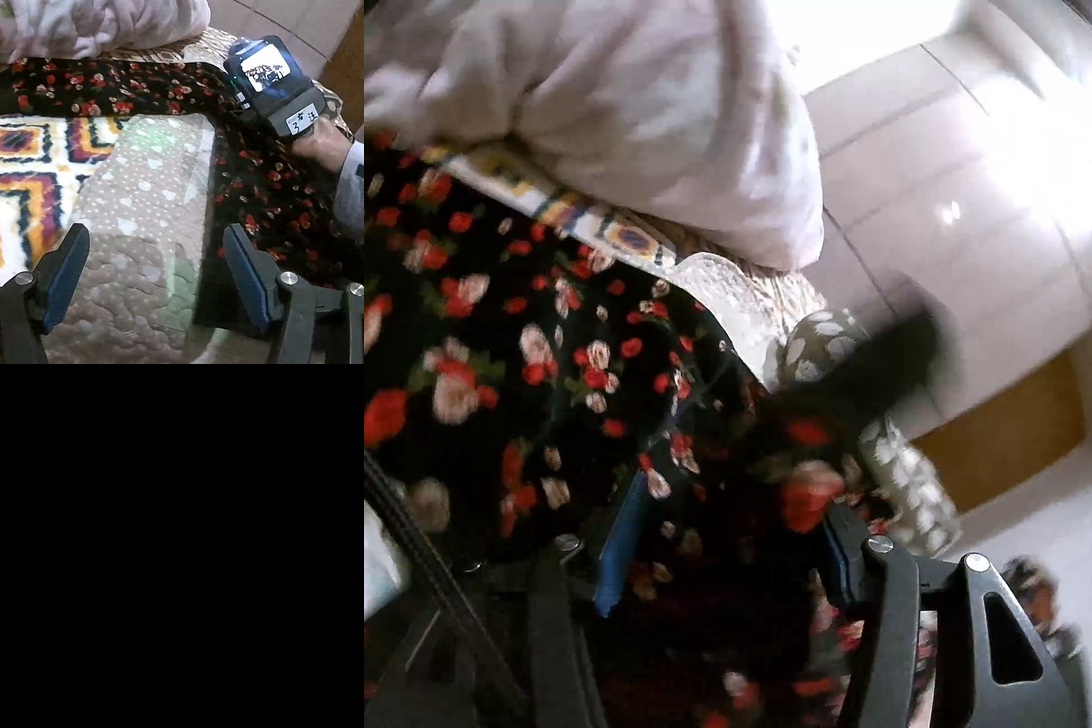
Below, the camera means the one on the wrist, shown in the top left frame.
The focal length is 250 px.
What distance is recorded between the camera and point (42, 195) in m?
0.189

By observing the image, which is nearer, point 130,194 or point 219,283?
point 219,283

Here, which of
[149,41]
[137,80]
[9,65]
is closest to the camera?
[9,65]

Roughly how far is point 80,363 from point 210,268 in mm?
124

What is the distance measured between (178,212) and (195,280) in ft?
0.233

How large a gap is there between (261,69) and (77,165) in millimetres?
242

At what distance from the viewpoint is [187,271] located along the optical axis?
19.6 cm

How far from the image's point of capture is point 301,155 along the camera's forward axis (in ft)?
0.992

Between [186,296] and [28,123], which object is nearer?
[186,296]

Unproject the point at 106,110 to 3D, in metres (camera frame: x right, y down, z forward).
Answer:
(-0.094, -0.089, 0.296)

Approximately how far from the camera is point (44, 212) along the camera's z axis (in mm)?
177

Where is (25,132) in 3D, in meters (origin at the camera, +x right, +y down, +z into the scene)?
(-0.166, -0.051, 0.226)

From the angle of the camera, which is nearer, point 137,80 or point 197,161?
point 197,161

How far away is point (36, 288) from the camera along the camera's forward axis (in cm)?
6.8

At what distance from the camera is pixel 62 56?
0.335 meters

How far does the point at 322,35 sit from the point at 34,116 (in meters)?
2.424

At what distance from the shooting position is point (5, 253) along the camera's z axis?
14.3 cm

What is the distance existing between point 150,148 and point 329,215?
0.931 ft

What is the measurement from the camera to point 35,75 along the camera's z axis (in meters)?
0.276

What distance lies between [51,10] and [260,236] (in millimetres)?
386

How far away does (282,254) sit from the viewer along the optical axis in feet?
0.762

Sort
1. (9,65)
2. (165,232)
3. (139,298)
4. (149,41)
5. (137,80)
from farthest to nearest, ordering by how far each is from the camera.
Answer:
(149,41) → (137,80) → (9,65) → (165,232) → (139,298)

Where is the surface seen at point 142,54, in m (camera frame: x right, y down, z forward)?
(-0.087, -0.291, 0.516)
